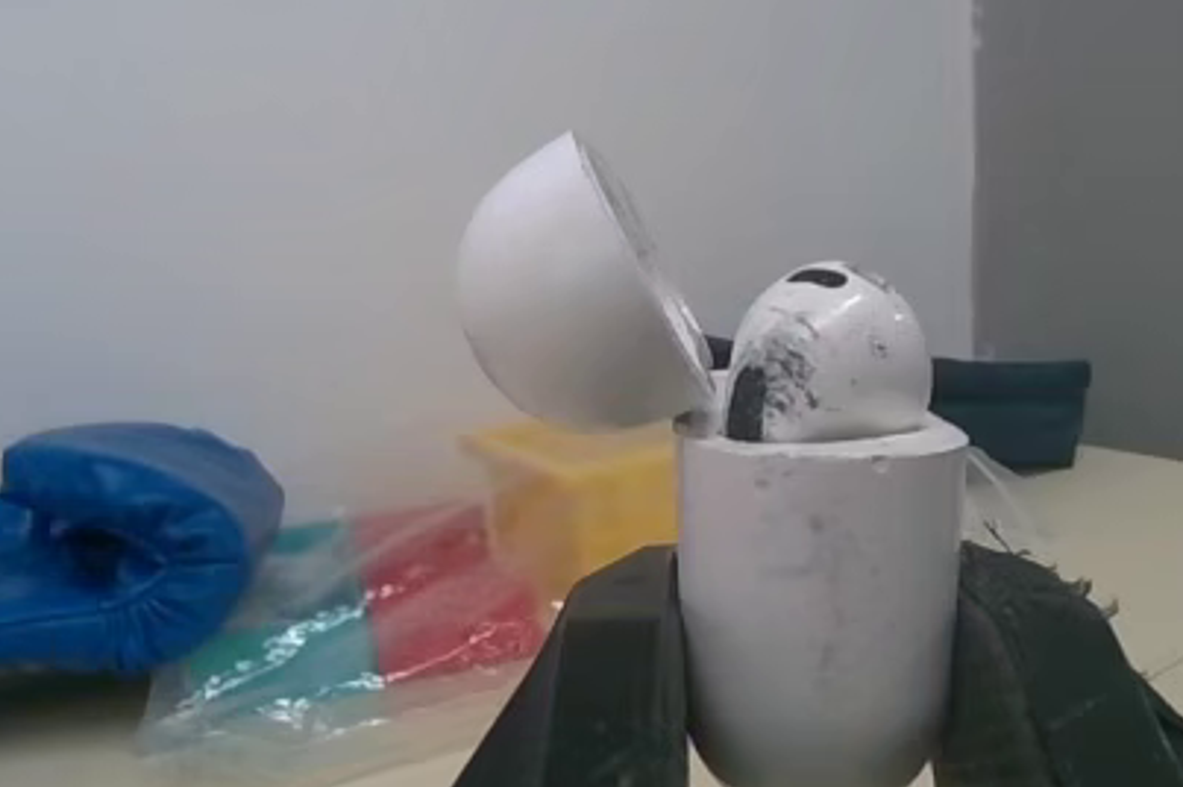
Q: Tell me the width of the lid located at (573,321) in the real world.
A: 14 millimetres
